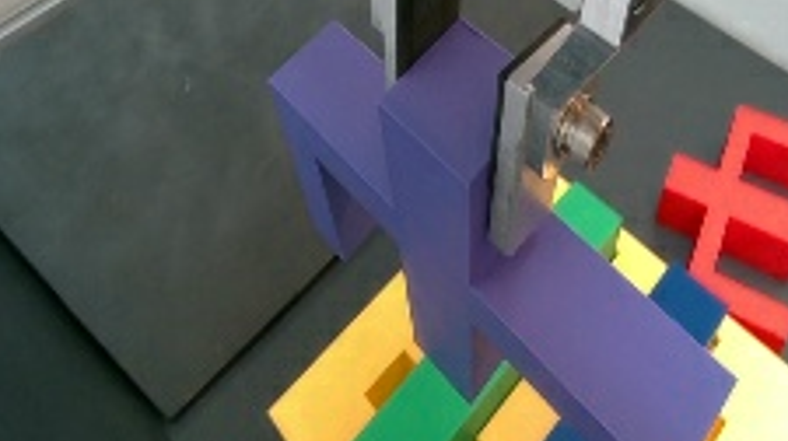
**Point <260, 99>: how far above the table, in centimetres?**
Its height is 8.9 centimetres.

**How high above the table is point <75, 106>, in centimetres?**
Its height is 13.1 centimetres.

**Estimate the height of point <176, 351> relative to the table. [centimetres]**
Its height is 2.9 centimetres.

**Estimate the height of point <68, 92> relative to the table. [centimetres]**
It's 13.7 centimetres up.

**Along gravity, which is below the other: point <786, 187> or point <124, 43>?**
It's point <786, 187>.

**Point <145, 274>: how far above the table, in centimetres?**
It's 6.3 centimetres up.

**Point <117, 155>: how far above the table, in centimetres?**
Its height is 10.7 centimetres.

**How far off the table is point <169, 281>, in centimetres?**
It's 5.4 centimetres up.

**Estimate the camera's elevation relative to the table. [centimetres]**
The camera is at 34.8 centimetres.

